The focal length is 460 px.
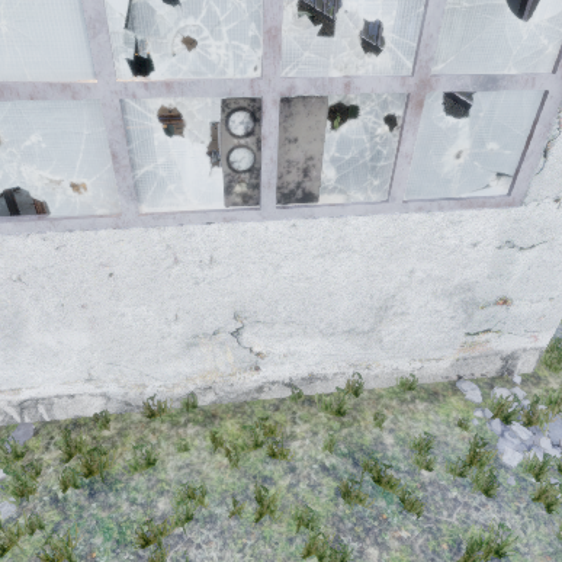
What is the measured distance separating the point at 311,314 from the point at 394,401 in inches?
74.3

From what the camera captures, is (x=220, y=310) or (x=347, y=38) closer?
(x=220, y=310)

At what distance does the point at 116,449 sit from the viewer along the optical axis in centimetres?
547

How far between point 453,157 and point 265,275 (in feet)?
8.70

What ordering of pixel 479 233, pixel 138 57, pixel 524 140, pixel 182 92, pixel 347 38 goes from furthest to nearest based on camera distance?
1. pixel 138 57
2. pixel 347 38
3. pixel 479 233
4. pixel 524 140
5. pixel 182 92

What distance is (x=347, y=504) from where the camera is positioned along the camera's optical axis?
5084mm

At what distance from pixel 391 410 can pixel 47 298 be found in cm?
437

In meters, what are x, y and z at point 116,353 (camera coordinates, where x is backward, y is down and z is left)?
(-5.26, 0.83, 1.89)

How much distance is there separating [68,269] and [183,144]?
9360mm

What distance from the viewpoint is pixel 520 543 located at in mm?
4854

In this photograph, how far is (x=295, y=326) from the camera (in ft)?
17.9

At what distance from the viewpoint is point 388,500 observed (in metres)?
5.15

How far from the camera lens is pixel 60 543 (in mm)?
4315

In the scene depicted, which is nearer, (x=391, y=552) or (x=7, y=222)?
(x=7, y=222)

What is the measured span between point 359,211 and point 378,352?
2099 mm

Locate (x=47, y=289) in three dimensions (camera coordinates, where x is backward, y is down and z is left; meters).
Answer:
(-4.59, 0.09, 2.36)

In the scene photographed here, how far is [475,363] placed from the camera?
644cm

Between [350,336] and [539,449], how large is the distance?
2656 mm

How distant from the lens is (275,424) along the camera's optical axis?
5.86m

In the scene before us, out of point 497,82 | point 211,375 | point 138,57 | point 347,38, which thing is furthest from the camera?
point 138,57

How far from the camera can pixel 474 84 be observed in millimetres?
4121

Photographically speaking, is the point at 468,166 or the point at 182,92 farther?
the point at 468,166

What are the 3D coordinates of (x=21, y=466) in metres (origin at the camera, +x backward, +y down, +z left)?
(-5.01, 2.05, 2.87)
